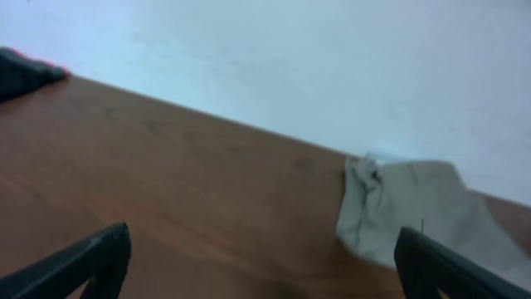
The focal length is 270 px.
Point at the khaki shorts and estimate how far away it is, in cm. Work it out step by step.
Location: (415, 208)
Opposite edges: (343, 201), (503, 229)
Size in the image = sqrt((503 - 343)^2 + (229 - 201)^2) = 162 px
Physical size ≈ 27.5 cm
Distance from the camera = focal length * physical size / size in the image = 270 * 27.5 / 162 = 45.8 cm
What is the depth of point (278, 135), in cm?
63.9
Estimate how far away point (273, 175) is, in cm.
53.1
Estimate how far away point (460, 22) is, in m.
0.444
